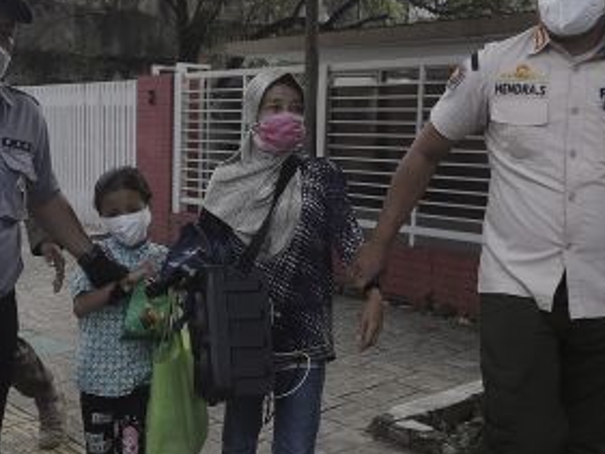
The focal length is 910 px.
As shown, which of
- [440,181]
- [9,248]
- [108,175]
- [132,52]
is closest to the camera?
[9,248]

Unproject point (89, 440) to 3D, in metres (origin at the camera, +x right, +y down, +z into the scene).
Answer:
(-0.73, 0.73, 3.06)

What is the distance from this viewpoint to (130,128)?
1121 centimetres

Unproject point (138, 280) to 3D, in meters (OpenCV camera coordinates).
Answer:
(-0.54, 0.18, 2.99)

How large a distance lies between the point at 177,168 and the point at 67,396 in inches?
205

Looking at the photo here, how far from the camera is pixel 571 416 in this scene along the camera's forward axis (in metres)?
2.67

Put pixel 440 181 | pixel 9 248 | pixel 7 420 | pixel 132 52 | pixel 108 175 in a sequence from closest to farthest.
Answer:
pixel 9 248
pixel 108 175
pixel 7 420
pixel 440 181
pixel 132 52

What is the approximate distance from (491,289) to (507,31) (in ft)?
23.4

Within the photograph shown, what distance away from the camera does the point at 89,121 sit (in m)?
12.1

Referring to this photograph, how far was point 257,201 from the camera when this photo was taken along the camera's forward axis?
9.30ft

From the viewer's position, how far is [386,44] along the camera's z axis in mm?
11416

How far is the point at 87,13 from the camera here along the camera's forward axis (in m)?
18.9

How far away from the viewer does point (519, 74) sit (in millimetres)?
2642

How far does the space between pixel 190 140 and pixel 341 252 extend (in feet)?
23.9

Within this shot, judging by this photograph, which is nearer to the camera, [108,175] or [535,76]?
[535,76]

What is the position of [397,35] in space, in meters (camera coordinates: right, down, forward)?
(1.11, -2.26, 11.04)

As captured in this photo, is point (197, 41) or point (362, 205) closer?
point (362, 205)

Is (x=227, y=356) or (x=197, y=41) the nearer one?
(x=227, y=356)

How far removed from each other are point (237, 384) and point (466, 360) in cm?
365

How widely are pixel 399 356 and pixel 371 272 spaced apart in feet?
11.3

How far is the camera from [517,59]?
2.66m

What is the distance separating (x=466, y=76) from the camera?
9.00ft

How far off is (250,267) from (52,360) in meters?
3.50
